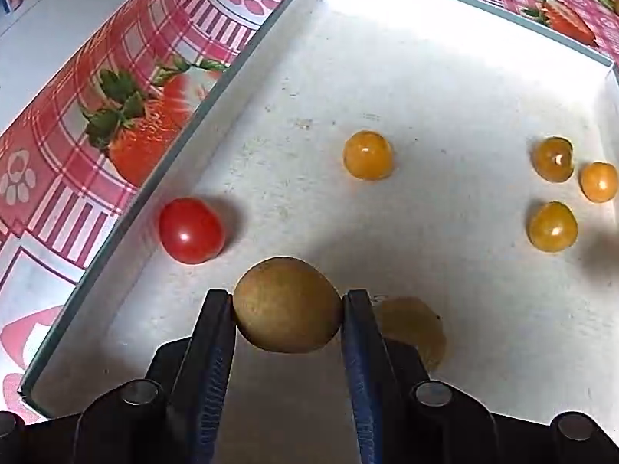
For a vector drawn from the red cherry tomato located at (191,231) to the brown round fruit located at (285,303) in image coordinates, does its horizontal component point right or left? right
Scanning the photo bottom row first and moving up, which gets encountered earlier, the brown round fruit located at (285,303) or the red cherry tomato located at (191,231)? the brown round fruit
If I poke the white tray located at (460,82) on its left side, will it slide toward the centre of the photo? no
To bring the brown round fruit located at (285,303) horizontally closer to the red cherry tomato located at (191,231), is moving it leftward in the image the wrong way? no
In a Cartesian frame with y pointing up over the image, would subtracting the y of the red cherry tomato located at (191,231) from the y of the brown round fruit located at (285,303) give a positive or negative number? negative
